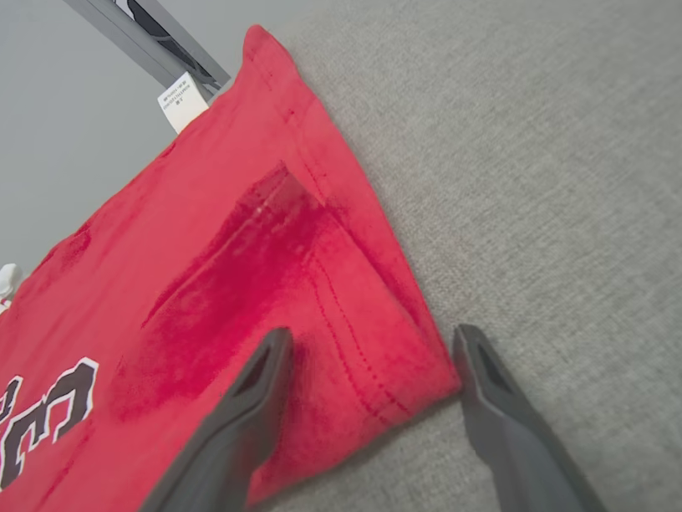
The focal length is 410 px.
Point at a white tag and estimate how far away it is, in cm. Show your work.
Position in the image: (180, 100)
Edge pixels: (165, 116), (197, 89)
Size in the image = √((197 − 165)² + (116 − 89)²) = 42 px
Actual size ≈ 2.4 cm
Depth = focal length × actual size ÷ size in the image = 410 × 2.4 ÷ 42 = 23.4 cm
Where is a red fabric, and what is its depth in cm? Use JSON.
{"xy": [240, 245], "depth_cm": 11.9}
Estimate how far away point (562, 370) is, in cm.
8.1
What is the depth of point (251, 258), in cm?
12.2
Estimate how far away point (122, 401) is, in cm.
13.9
